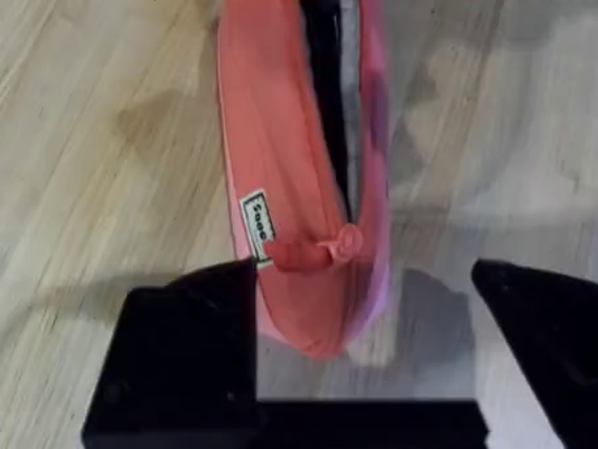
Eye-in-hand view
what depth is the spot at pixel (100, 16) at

293 mm.

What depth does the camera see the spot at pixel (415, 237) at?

292 mm.

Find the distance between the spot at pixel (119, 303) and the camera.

255 mm.

